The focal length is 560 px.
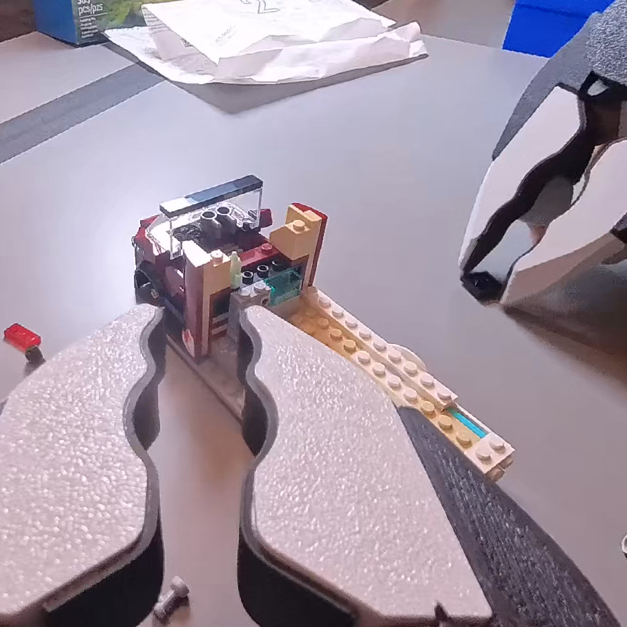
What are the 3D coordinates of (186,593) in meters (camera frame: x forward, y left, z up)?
(0.161, 0.040, -0.086)

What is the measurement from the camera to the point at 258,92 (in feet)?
1.616

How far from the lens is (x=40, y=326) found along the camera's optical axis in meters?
0.241

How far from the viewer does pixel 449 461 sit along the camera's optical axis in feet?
0.291

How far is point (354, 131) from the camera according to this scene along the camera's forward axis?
452mm

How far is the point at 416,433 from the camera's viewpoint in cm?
9.4

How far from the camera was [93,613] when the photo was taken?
6.2 centimetres

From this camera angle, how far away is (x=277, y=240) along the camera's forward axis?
0.239 m

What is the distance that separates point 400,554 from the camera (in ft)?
0.236

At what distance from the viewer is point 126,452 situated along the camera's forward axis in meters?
0.080

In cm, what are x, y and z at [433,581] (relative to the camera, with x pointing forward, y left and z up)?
(6.9, -1.3, -3.3)
